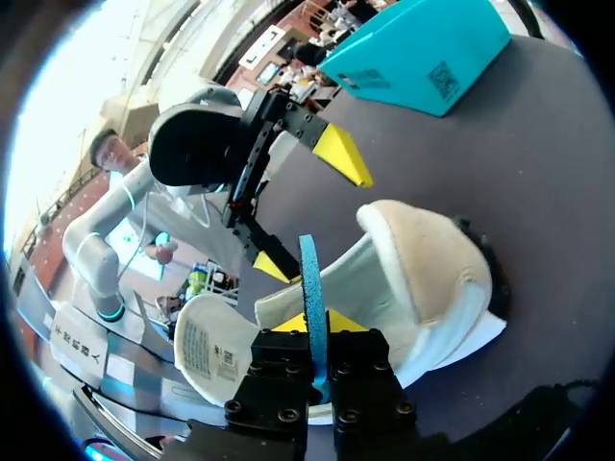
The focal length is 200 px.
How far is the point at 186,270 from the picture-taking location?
2354mm

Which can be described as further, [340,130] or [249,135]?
[249,135]

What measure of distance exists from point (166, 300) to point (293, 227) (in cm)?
228.2

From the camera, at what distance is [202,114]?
109mm

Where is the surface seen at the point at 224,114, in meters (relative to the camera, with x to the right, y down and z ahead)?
(-0.076, -0.095, 0.124)

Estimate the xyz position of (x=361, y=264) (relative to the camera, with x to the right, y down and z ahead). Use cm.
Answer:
(2.5, 1.7, 12.0)

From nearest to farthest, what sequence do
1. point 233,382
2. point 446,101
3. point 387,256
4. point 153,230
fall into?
point 387,256 → point 233,382 → point 446,101 → point 153,230

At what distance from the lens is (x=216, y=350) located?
10.3cm

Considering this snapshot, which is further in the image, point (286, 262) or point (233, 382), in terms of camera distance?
point (286, 262)

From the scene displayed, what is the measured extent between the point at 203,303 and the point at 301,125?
130mm

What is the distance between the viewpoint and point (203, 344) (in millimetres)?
95

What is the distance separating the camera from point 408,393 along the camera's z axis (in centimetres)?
11.9

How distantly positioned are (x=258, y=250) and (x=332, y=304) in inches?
2.82

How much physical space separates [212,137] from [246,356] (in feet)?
0.552

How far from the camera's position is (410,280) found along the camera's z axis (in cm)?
5.9

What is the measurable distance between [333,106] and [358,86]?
27.9 centimetres

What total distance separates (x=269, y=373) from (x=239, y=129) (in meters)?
0.165

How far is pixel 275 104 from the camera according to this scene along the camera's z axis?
11.8cm

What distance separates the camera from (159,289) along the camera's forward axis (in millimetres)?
1833

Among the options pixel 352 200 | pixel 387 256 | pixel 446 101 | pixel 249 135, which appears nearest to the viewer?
pixel 387 256

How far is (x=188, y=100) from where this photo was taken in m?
0.145

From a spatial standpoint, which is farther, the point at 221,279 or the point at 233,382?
the point at 221,279

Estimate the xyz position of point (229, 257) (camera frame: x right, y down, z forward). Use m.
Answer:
(-0.424, 0.100, 0.866)
